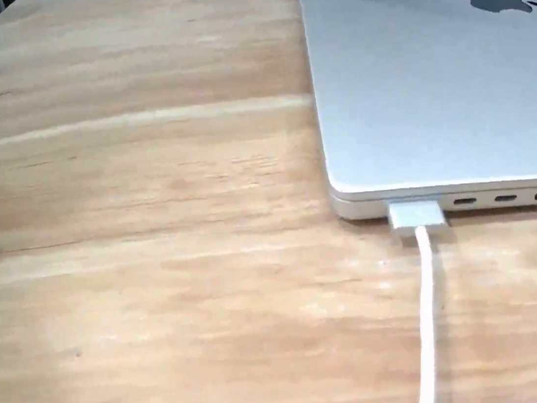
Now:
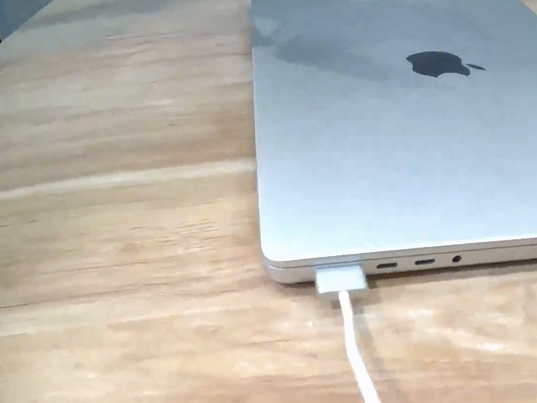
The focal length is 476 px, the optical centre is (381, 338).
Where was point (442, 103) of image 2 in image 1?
[505, 39]
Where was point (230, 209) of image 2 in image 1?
[285, 144]
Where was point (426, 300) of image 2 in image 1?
[508, 240]
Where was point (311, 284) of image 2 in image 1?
[382, 220]
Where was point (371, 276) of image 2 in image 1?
[448, 213]
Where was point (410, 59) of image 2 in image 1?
out of view
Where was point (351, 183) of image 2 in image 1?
[421, 113]
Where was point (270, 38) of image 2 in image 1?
out of view
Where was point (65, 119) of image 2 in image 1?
[101, 59]
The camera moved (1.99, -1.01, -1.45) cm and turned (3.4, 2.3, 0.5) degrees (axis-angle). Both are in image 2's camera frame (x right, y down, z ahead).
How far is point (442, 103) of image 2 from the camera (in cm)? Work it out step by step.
In image 1: (505, 39)
Lens distortion: too large to triangulate
Depth by eye ≈ 24.4 cm
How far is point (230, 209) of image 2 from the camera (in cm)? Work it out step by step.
In image 1: (285, 144)
Lens distortion: small
Without the rotation = (285, 144) rotated by (-3.4, -2.3, -0.5) degrees = (266, 176)
Parallax in x = 266 - 230 = 36 px
Pixels from centre = 266 - 381 = -115 px
Depth = (focal length * move right - pixels from centre * move ahead) / parallax = (476 * 1.99 - (-115) * (-1.45)) / 36 = (947.24 - 166.75) / 36 = 780.49 / 36 = 21.7 cm
